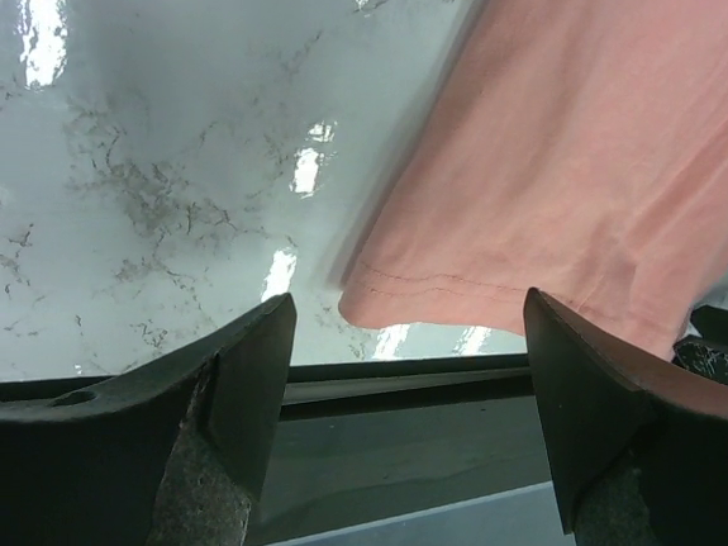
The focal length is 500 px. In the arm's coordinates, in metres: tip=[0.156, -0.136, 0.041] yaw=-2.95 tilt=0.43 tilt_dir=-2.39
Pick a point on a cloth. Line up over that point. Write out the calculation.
Cloth: pixel (614, 143)
Going straight down, the gripper lands at: (377, 250)
Offset right in the picture ≈ 0.099 m
Offset up in the picture ≈ 0.020 m
Picture right, in the arm's axes = (cos(yaw), sin(yaw)) = (cos(-2.95), sin(-2.95)) = (-0.982, -0.190)
Picture up, in the arm's axes = (-sin(yaw), cos(yaw)) = (0.190, -0.982)
Move = offset right × picture right + offset up × picture up = 0.099 × (-0.982, -0.190) + 0.020 × (0.190, -0.982) = (-0.093, -0.038) m
Target = tip + move = (0.156, -0.136) + (-0.093, -0.038) = (0.063, -0.174) m
Distance to move = √((-0.093)² + (-0.038)²) = 0.100 m
Lined up before the move (within 0.02 m)? 0.100 ≥ 0.02, so no
